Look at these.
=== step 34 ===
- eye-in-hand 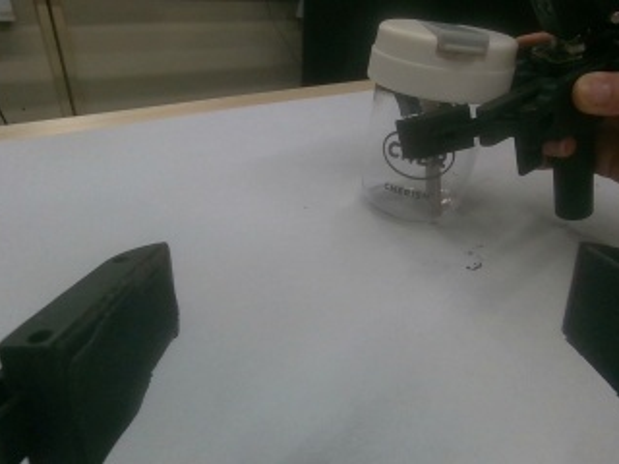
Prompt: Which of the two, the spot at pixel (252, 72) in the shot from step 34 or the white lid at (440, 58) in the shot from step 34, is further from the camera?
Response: The spot at pixel (252, 72) in the shot from step 34 is further away.

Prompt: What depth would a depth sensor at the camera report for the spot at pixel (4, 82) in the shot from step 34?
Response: That's 120.1 centimeters.

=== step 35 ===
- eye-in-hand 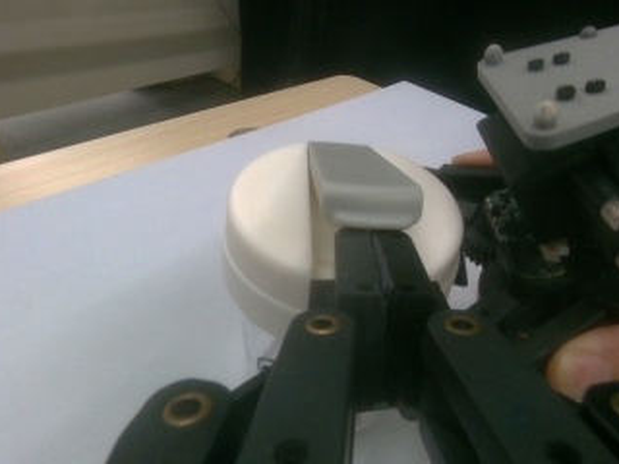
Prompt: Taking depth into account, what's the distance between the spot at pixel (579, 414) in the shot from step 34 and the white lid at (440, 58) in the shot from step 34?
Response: The distance is about 17.3 centimeters.

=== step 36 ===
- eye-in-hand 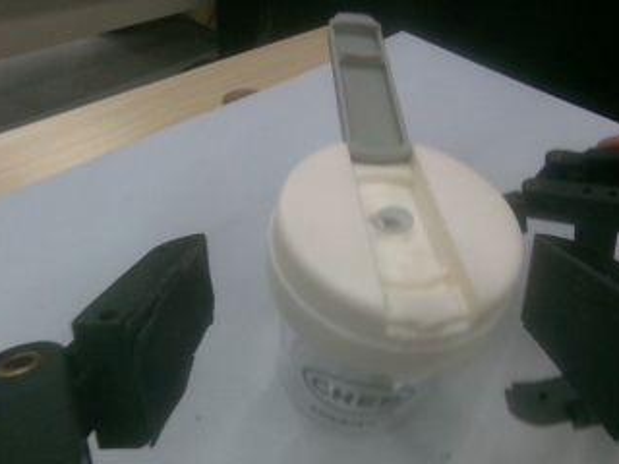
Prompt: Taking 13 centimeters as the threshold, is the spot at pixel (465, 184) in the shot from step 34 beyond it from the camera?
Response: yes

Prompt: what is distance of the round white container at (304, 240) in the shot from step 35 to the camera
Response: 9.9 centimeters from the camera.

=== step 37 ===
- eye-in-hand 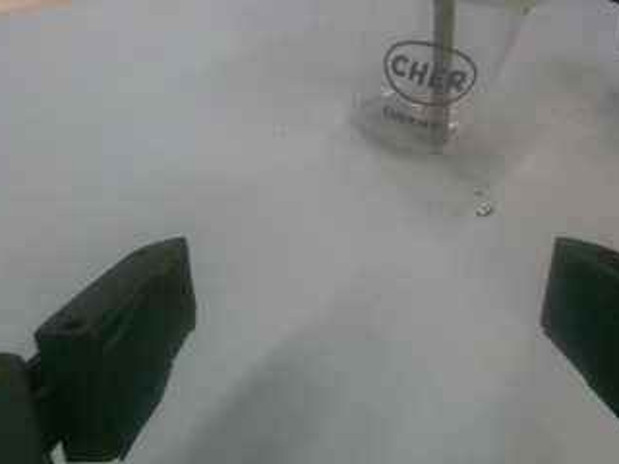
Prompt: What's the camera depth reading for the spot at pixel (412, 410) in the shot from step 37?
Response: Approximately 14.1 centimeters.

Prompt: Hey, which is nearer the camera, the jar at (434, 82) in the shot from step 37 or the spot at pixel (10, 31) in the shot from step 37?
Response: The jar at (434, 82) in the shot from step 37, it seems.

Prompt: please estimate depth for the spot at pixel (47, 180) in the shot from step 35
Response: The depth is 36.1 centimeters.

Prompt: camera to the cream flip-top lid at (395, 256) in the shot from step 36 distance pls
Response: The depth is 12.1 centimeters.

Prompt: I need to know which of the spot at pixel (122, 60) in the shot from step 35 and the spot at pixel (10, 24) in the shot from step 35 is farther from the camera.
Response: The spot at pixel (122, 60) in the shot from step 35, by depth.

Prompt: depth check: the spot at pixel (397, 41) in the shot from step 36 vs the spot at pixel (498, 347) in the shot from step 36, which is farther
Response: The spot at pixel (397, 41) in the shot from step 36 is the farther one.

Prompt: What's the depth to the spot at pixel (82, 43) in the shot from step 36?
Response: I'd estimate 176.3 centimeters.

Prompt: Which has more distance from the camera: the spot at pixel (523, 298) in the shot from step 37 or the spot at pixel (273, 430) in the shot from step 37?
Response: The more distant is the spot at pixel (523, 298) in the shot from step 37.

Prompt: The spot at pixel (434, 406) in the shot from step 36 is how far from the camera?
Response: It's 20.6 centimeters away.

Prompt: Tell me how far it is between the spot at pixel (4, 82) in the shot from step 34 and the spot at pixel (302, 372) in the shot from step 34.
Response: About 141.4 centimeters apart.

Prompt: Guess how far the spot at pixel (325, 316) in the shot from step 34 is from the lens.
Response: It's roughly 20.2 centimeters from the lens.

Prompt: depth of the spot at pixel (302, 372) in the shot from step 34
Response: The spot at pixel (302, 372) in the shot from step 34 sits about 17.4 centimeters away.

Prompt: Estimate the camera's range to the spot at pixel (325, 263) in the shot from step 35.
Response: Maybe 9.6 centimeters.

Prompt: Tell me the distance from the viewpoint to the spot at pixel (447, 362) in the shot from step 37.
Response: 15.4 centimeters from the camera.

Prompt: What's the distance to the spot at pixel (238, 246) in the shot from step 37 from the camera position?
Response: 17.9 centimeters or so.

